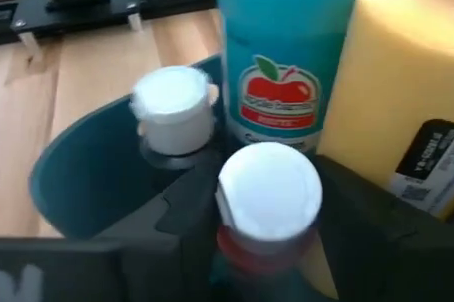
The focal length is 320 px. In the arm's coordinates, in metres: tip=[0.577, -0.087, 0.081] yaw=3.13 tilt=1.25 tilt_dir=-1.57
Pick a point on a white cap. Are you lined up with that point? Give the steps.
White cap: pixel (267, 193)
Spot straight below the gripper: (266, 294)
Gap right in the image ≈ -0.003 m
Gap up in the image ≈ -0.018 m, after correcting for the viewing angle (in raw pixels, the point is above the landing spot)
Image right, in the arm's axes = (cos(yaw), sin(yaw)) = (cos(3.13), sin(3.13)) = (-1.000, 0.012)
Image up, in the arm's axes = (-sin(yaw), cos(yaw)) = (-0.012, -1.000)
Move = gap right * image right + gap up * image up = -0.003 * (-1.000, 0.012) + (-0.018) * (-0.012, -1.000) = (0.003, 0.018) m
Goal = tip + move = (0.577, -0.087) + (0.003, 0.018) = (0.580, -0.069) m
Distance to move = sqrt(0.003^2 + 0.018^2) = 0.018 m
Lined up (within 0.02 m)? 0.018 < 0.02, so yes
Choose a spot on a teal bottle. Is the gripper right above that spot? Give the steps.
Teal bottle: pixel (288, 43)
Spot straight below the gripper: (266, 294)
Gap right in the image ≈ 0.005 m
Gap up in the image ≈ 0.018 m
Image right, in the arm's axes = (cos(yaw), sin(yaw)) = (cos(3.13), sin(3.13)) = (-1.000, 0.012)
Image up, in the arm's axes = (-sin(yaw), cos(yaw)) = (-0.012, -1.000)
Move = gap right * image right + gap up * image up = 0.005 * (-1.000, 0.012) + 0.018 * (-0.012, -1.000) = (-0.005, -0.018) m
Goal = tip + move = (0.577, -0.087) + (-0.005, -0.018) = (0.572, -0.105) m
Distance to move = sqrt((-0.005)^2 + (-0.018)^2) = 0.019 m
Lined up (within 0.02 m)? 0.019 < 0.02, so yes
